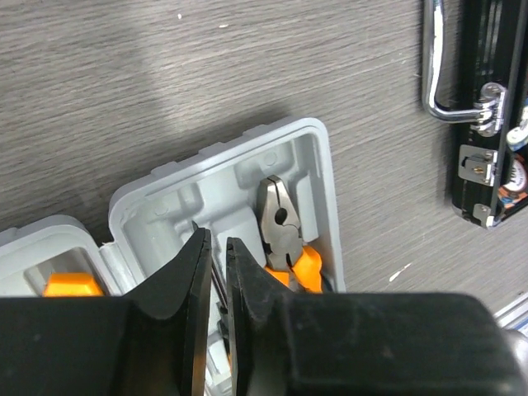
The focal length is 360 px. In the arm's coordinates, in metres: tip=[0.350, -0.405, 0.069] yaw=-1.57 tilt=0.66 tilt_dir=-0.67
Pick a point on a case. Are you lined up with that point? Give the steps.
Case: pixel (200, 190)
Spot straight below the gripper: (181, 208)
Error right in the picture ≈ 0.011 m
Error up in the picture ≈ 0.007 m
Picture right, in the arm's axes = (cos(yaw), sin(yaw)) = (cos(-1.57), sin(-1.57)) = (0.001, -1.000)
Picture up, in the arm's axes = (-sin(yaw), cos(yaw)) = (1.000, 0.001)
Move = error right × picture right + error up × picture up = 0.011 × (0.001, -1.000) + 0.007 × (1.000, 0.001) = (0.007, -0.011) m
New position = tip + move = (0.350, -0.405) + (0.007, -0.011) = (0.357, -0.416) m
Distance to move = √(0.007² + (-0.011)²) = 0.013 m
Lined up (within 0.02 m)? 0.013 < 0.02, so yes
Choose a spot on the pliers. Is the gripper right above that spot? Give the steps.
Pliers: pixel (294, 263)
Spot straight below the gripper: (181, 208)
Error right in the picture ≈ 0.068 m
Error up in the picture ≈ -0.045 m
Picture right, in the arm's axes = (cos(yaw), sin(yaw)) = (cos(-1.57), sin(-1.57)) = (0.001, -1.000)
Picture up, in the arm's axes = (-sin(yaw), cos(yaw)) = (1.000, 0.001)
Move = error right × picture right + error up × picture up = 0.068 × (0.001, -1.000) + (-0.045) × (1.000, 0.001) = (-0.045, -0.068) m
New position = tip + move = (0.350, -0.405) + (-0.045, -0.068) = (0.305, -0.473) m
Distance to move = √((-0.045)² + (-0.068)²) = 0.082 m
Lined up (within 0.02 m)? 0.082 ≥ 0.02, so no
